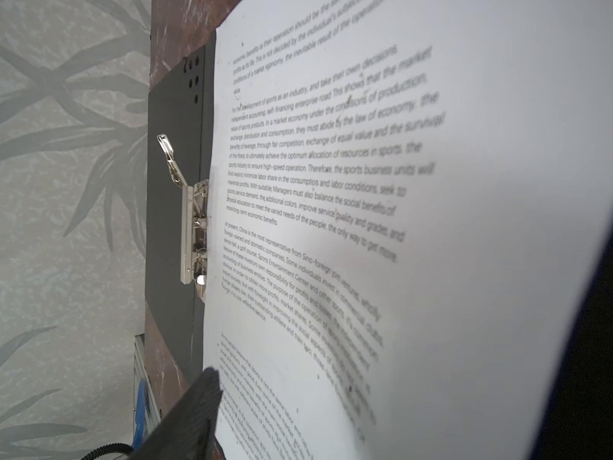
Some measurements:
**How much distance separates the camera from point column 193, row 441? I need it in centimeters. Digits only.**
6.9

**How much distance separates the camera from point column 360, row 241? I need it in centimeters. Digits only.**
9.6

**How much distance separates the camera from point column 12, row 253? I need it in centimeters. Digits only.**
39.0

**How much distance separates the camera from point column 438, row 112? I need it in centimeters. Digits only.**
7.4

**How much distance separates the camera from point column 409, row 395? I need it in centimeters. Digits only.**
8.1

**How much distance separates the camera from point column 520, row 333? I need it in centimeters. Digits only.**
6.2

